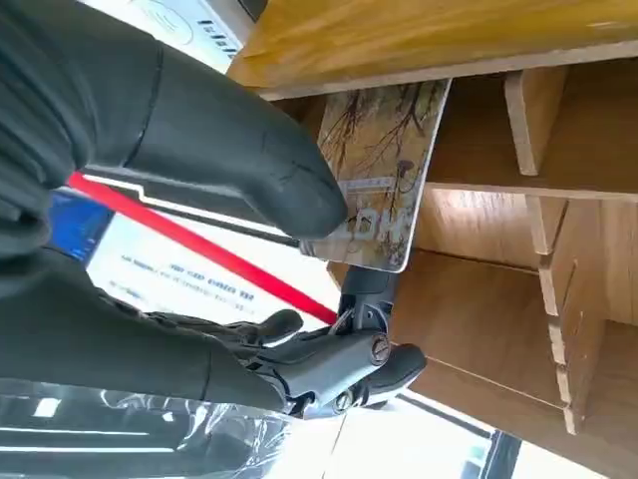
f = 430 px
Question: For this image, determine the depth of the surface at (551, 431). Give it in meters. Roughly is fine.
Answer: 0.20 m

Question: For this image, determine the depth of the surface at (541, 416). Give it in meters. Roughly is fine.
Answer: 0.21 m

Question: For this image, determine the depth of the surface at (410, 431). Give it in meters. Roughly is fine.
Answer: 3.32 m

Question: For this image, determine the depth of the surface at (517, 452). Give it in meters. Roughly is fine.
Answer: 2.86 m

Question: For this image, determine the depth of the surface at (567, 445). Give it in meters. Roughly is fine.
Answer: 0.20 m

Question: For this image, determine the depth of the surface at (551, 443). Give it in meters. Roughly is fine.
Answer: 0.20 m

